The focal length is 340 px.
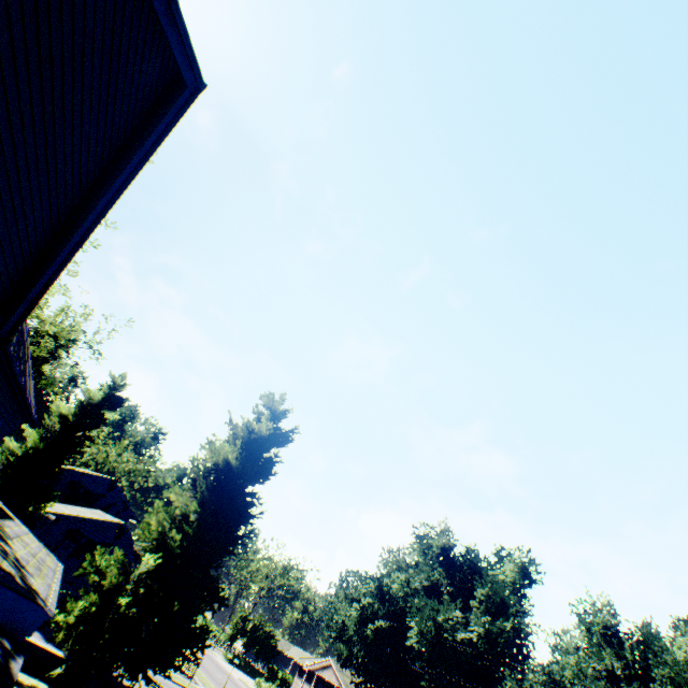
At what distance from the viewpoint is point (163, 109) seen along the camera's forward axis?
6555 millimetres

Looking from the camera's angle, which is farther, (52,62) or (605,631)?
(605,631)

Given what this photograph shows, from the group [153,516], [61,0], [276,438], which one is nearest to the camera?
[61,0]

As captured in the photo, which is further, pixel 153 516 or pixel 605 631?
pixel 605 631

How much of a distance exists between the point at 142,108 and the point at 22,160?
2.36 metres

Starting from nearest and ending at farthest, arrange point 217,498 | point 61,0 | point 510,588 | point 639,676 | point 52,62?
1. point 61,0
2. point 52,62
3. point 217,498
4. point 510,588
5. point 639,676

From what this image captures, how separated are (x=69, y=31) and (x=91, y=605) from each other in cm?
1927

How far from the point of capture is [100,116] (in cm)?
591

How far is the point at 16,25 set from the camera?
3973mm

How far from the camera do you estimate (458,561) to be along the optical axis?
41.8 meters

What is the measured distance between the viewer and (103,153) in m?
6.62

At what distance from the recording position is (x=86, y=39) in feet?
15.5

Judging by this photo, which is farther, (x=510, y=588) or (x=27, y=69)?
(x=510, y=588)

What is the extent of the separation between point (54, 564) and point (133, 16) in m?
15.3

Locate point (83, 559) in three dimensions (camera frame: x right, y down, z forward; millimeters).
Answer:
(-23445, 19384, 30938)

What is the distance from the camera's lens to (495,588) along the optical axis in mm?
35125

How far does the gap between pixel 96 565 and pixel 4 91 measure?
19065 mm

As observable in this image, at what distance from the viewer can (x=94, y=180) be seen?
6957mm

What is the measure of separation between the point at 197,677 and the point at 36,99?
140 feet

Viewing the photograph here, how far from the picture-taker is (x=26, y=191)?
5.83 m

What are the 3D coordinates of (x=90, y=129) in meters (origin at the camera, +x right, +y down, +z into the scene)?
(-4.38, -3.71, 5.95)

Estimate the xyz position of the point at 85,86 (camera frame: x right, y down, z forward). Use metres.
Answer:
(-3.95, -3.94, 5.26)

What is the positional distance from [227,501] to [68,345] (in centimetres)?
1673
